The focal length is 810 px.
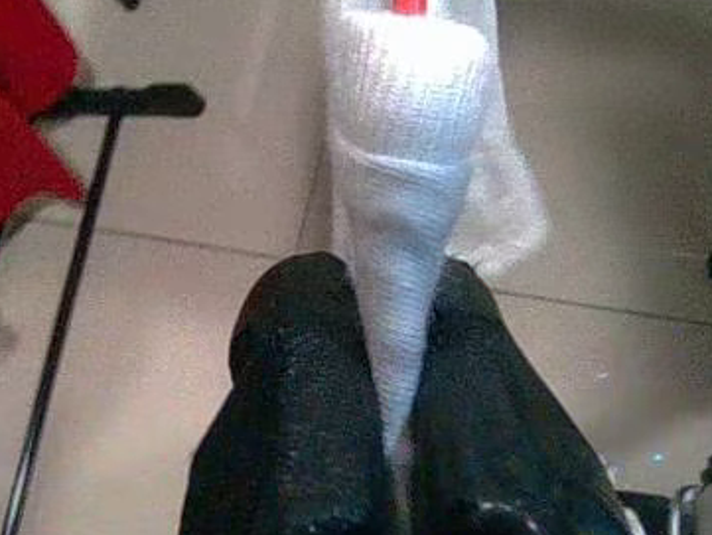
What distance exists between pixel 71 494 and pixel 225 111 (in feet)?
1.697

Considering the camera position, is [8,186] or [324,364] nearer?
[324,364]

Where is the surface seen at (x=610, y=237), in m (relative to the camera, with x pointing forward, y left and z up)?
(0.898, -0.278, 0.032)

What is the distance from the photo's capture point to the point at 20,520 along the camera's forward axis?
37.84 inches

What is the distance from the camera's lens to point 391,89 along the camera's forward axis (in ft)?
0.208

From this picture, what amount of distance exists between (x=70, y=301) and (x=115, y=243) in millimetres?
94

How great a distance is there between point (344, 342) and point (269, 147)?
0.970 meters

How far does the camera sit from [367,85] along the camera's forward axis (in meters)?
0.065

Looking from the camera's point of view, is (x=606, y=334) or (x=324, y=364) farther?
(x=606, y=334)

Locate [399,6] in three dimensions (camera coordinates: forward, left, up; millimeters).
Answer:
(71, -4, 23)

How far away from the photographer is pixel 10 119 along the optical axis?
779 mm

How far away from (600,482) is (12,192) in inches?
35.65

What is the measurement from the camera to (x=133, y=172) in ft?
3.480

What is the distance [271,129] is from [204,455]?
0.985m

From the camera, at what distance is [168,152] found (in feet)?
3.464

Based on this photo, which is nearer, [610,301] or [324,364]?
[324,364]

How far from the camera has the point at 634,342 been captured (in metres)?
0.862

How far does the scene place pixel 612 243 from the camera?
0.896 metres

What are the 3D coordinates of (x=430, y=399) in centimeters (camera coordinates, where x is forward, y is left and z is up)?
(6.5, -0.6, -1.1)

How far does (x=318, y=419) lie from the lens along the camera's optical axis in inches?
2.50

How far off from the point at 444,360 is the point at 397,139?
19 millimetres
